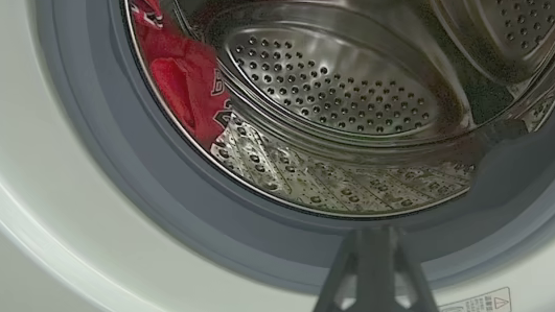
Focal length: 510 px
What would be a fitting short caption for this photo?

Red fabric inside a washing machine drum

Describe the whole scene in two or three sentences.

The view looks through the round opening of a white front-loading washing machine into its shiny metal drum. A red piece of fabric with some white and dark markings lies at the left side of the drum. A dark gripper is blurred at the bottom edge, in front of the grey door seal.

The spot at pixel x=86, y=8 or the spot at pixel x=178, y=269, farther from camera? Format: JSON

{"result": "spot at pixel x=178, y=269"}

Distance of the spot at pixel x=86, y=8 relative to the point near x=178, y=75 in m? Format: JSON

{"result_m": 0.150}

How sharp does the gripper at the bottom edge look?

It looks blurry and out of focus.

Which has more distance from the camera: the spot at pixel x=500, y=293 or the point near x=178, y=75? Format: JSON

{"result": "point near x=178, y=75"}

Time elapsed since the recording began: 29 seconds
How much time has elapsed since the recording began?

29 seconds

